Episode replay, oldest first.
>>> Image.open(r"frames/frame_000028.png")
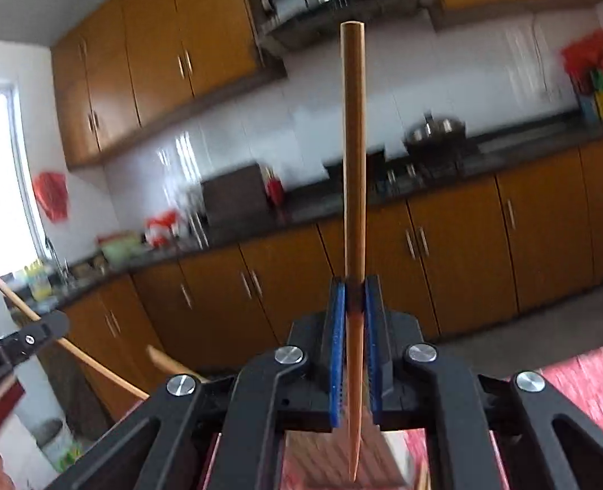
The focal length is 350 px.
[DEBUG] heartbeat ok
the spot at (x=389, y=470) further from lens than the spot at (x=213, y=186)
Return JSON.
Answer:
{"estimate": false}
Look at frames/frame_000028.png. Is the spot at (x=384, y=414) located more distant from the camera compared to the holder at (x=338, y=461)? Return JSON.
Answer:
{"estimate": false}
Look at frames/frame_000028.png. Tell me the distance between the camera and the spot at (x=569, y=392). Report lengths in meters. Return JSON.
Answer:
{"estimate_m": 0.321}
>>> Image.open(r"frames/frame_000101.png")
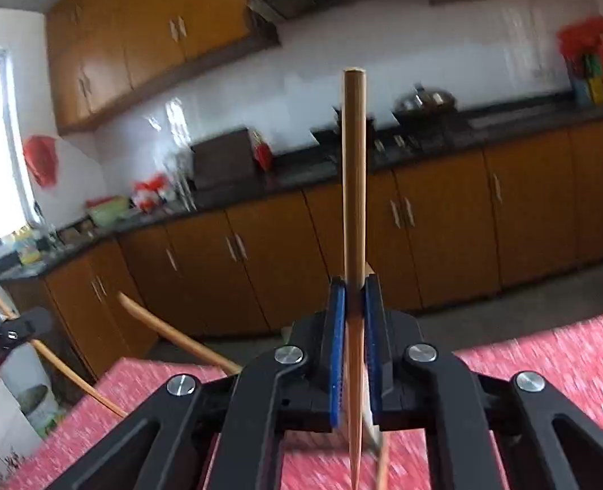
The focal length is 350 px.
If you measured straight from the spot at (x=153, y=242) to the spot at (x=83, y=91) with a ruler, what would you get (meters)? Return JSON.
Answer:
{"estimate_m": 1.126}
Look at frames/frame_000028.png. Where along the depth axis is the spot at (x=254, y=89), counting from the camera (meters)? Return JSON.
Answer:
{"estimate_m": 1.880}
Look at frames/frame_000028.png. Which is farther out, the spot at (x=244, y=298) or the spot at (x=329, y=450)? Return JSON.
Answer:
{"estimate": "spot at (x=244, y=298)"}
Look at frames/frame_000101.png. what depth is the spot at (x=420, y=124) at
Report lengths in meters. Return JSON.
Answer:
{"estimate_m": 1.451}
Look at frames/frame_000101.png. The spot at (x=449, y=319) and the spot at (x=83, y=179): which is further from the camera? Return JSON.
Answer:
{"estimate": "spot at (x=83, y=179)"}
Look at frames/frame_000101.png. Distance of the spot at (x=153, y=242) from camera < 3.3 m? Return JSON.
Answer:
{"estimate": true}
